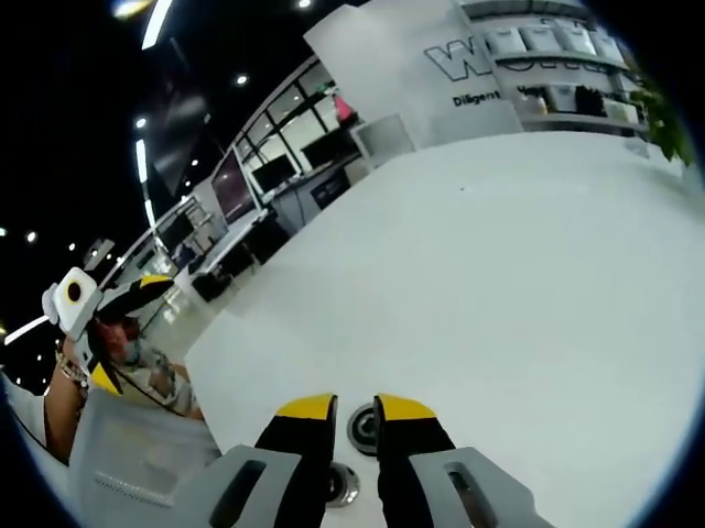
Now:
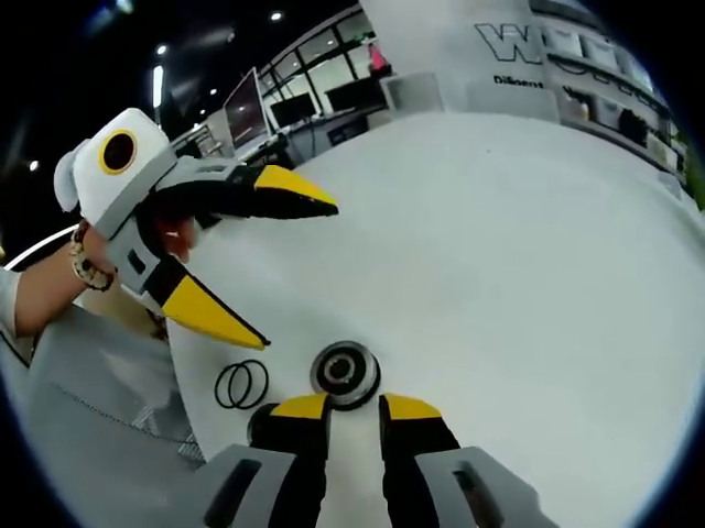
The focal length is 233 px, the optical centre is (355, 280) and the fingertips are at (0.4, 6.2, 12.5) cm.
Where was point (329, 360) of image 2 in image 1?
[361, 419]
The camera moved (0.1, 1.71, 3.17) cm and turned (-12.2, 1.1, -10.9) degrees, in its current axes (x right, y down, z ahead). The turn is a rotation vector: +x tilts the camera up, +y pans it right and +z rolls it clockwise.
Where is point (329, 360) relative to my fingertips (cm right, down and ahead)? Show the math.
In image 1: (361, 419)
Lens distortion: too large to triangulate
Depth by eye ≈ 13.6 cm
Right of the camera ≈ -1.5 cm
Down from the camera ≈ 4.9 cm
Offset = (right, down, depth) − fingertips = (-1.5, 4.9, 13.6) − (0.4, 6.2, 12.5) = (-1.9, -1.3, 1.1) cm
Between the fingers? maybe
